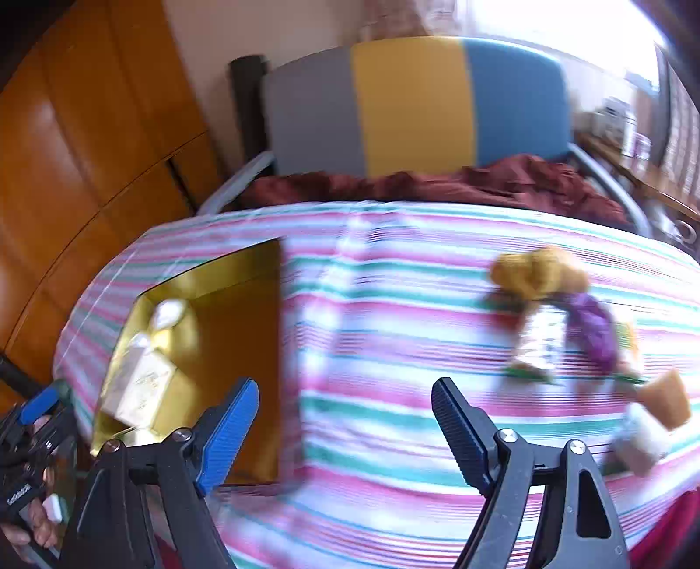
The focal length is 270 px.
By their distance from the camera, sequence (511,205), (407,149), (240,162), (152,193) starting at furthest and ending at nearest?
(240,162)
(152,193)
(407,149)
(511,205)

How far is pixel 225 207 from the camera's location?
73.8 centimetres

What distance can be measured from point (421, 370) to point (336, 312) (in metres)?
0.116

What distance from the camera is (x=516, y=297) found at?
257mm

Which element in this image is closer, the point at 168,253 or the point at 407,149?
the point at 168,253

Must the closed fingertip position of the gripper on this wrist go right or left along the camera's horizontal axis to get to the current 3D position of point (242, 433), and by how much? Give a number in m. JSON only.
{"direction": "left", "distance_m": 0.041}

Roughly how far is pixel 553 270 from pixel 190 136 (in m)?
1.485

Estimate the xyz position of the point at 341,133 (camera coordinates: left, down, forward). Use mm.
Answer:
(9, -596, 792)

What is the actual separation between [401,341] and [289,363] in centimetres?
10.8

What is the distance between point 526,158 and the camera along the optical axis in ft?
1.387

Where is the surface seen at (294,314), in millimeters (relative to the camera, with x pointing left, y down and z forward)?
(56, 9, 297)

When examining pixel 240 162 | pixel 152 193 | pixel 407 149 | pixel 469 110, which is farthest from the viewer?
pixel 240 162

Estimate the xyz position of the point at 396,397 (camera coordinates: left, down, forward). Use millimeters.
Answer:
(-45, 78, 219)

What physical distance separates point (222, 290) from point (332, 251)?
17.2 cm

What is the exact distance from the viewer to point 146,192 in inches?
32.94

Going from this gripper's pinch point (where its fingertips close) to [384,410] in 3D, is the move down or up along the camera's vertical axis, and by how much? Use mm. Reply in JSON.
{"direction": "down", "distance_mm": 51}

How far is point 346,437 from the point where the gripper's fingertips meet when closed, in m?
0.104

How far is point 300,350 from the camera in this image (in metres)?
0.271

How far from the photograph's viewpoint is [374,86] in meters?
0.652

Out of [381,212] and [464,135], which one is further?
[464,135]

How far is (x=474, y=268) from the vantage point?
0.296 metres

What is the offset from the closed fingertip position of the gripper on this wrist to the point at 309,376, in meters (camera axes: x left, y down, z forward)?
(0.034, 0.031, 0.124)

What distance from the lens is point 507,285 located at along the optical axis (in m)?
0.241

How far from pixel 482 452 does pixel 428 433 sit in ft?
0.472

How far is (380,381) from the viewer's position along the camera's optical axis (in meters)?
0.232

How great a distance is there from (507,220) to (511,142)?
1.854 feet

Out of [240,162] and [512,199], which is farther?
[240,162]
